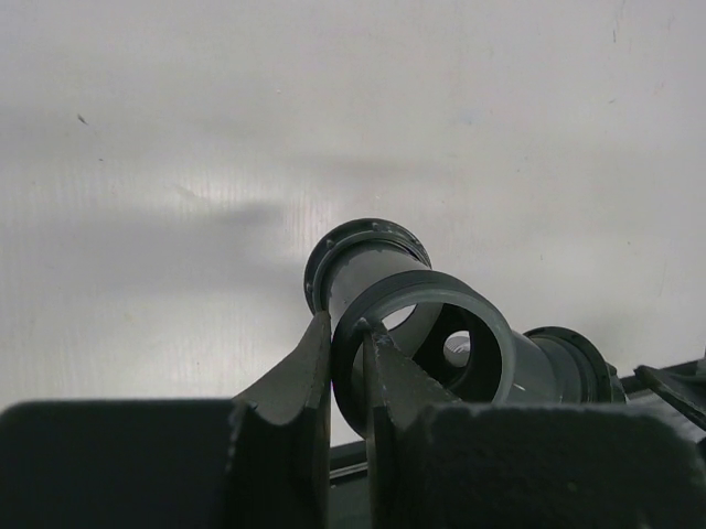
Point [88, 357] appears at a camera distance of 30.0cm.
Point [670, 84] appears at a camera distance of 52.5cm.
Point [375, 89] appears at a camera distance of 36.1cm.
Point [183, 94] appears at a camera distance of 30.0cm.
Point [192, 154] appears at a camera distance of 30.8cm.
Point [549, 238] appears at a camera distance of 47.5cm.
